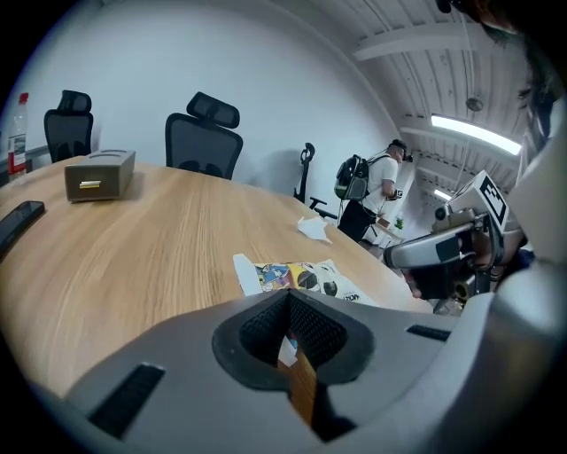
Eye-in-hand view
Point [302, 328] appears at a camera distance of 79mm.
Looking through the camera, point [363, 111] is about 1502mm away.
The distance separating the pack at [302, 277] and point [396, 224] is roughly 3028mm.
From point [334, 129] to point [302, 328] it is 2062mm.
